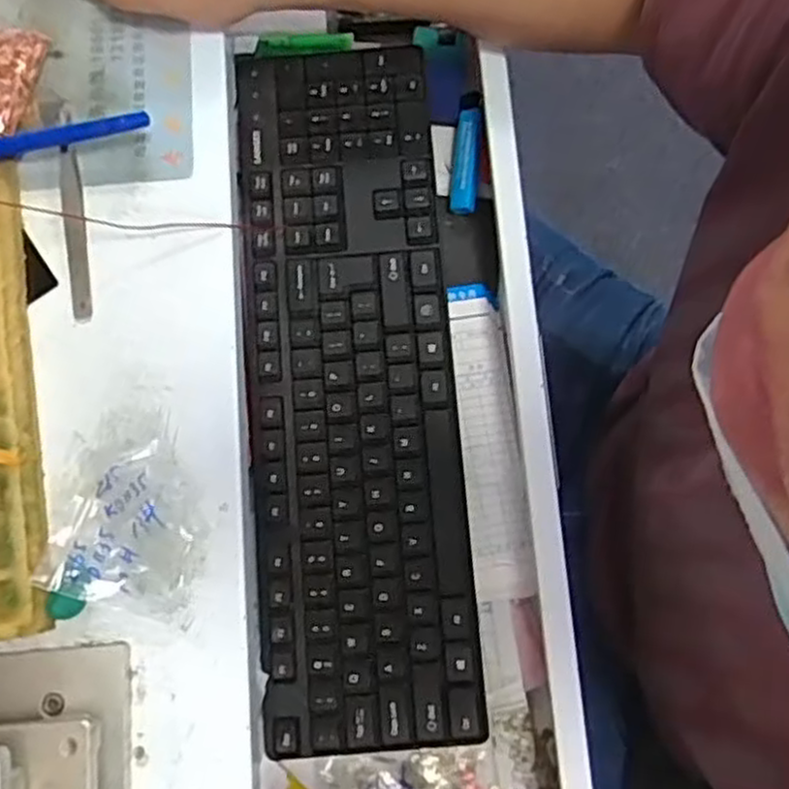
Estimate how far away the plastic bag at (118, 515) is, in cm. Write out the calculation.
Edges: (154, 438), (154, 612)
True span ≈ 8.8 cm
Apparent span = 612 - 438 = 174 px
Focal length ≈ 740 px
Depth = focal length × true span / apparent span = 740 × 8.8 / 174 = 37.4 cm
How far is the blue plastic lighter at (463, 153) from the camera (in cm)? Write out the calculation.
Edges: (471, 92), (461, 215)
True span ≈ 8.1 cm
Apparent span = √((471 - 461)² + (215 - 92)²) = 123 px
Depth = focal length × true span / apparent span = 740 × 8.1 / 123 = 48.7 cm
